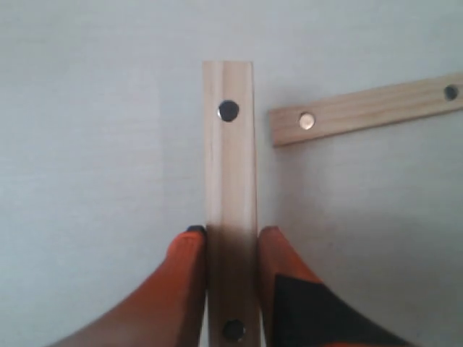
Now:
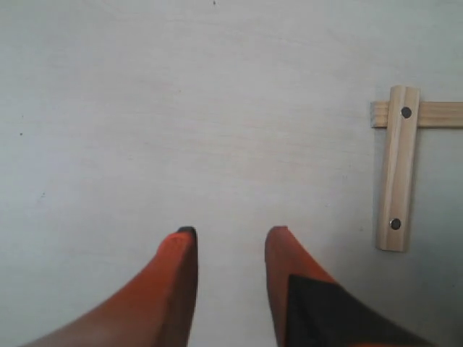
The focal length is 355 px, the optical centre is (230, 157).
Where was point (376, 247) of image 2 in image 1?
hidden
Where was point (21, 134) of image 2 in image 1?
out of view
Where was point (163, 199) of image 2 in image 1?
out of view
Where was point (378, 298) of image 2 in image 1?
out of view
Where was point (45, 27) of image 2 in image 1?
out of view
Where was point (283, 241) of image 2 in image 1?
on the gripper
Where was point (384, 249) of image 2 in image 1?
hidden
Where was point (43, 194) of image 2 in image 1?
out of view
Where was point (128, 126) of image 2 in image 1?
out of view
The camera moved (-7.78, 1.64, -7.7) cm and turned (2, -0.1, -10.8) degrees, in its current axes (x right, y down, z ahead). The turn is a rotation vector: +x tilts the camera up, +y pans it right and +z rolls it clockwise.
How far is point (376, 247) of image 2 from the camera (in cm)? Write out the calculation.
In image 1: hidden, so can't triangulate
Depth ~ 23.6 cm
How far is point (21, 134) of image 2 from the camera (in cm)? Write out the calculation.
In image 1: out of view, so can't triangulate
Depth ~ 21.4 cm
